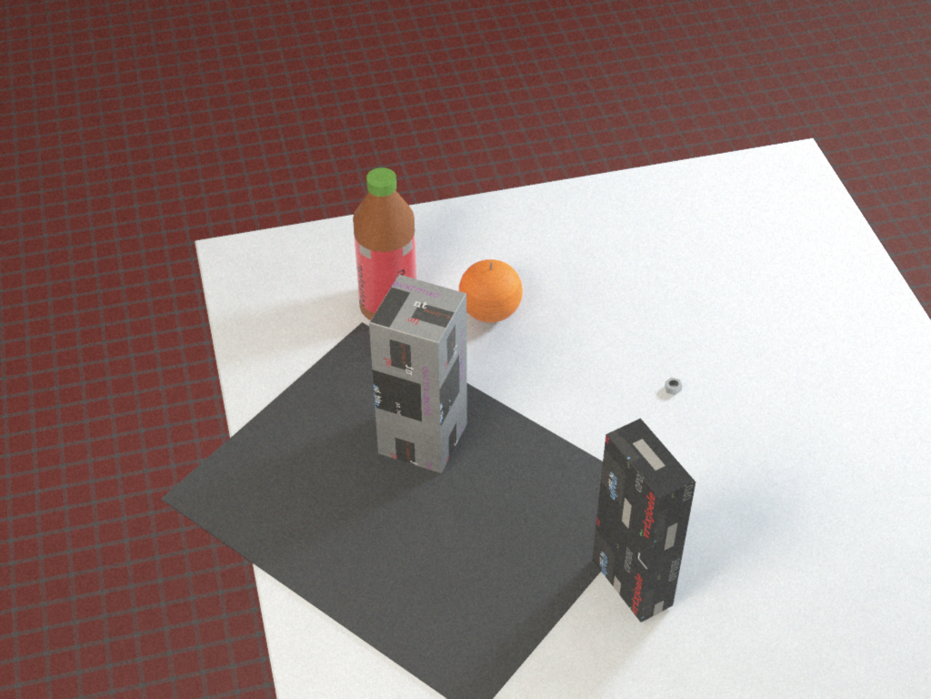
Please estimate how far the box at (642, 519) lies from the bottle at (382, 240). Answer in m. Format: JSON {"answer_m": 0.44}
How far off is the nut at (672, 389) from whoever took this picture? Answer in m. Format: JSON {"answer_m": 1.53}
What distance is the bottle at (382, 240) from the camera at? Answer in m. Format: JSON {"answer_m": 1.51}
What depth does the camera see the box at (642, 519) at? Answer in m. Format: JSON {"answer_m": 1.25}
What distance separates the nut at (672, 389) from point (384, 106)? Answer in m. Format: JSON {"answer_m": 1.68}
